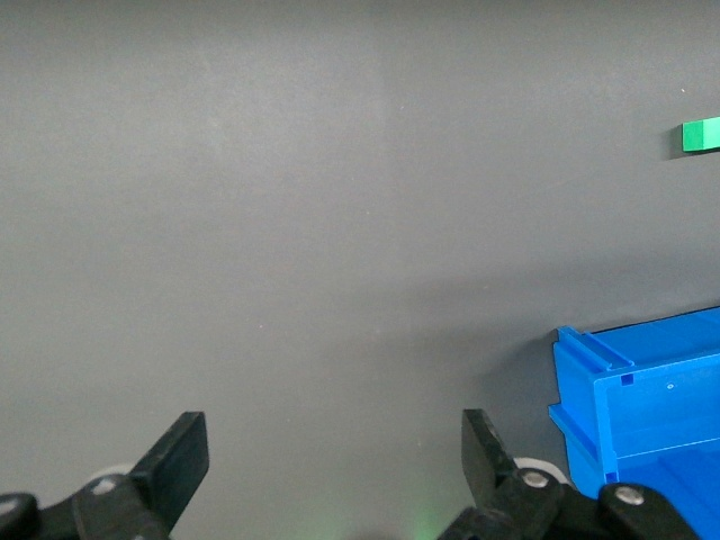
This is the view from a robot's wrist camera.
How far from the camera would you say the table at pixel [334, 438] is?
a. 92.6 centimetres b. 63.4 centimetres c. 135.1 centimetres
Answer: b
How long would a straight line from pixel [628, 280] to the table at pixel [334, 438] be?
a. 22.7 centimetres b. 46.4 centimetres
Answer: b
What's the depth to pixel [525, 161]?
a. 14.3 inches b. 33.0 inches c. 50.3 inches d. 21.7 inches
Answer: d
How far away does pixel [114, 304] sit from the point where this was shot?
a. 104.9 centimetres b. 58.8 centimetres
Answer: b
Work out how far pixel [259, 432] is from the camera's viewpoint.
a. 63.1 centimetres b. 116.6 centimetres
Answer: a
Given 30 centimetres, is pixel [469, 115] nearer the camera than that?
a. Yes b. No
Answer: b
